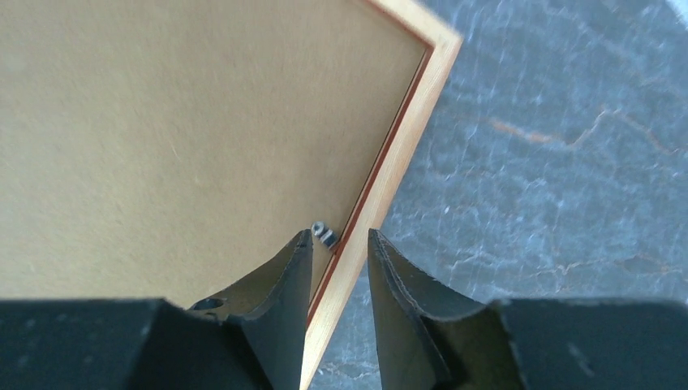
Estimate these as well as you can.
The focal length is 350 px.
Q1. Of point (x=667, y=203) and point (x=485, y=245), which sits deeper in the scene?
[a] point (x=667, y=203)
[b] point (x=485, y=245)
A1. a

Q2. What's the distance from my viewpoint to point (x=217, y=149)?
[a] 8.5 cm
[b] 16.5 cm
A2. b

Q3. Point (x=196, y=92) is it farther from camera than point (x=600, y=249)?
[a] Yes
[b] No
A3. b

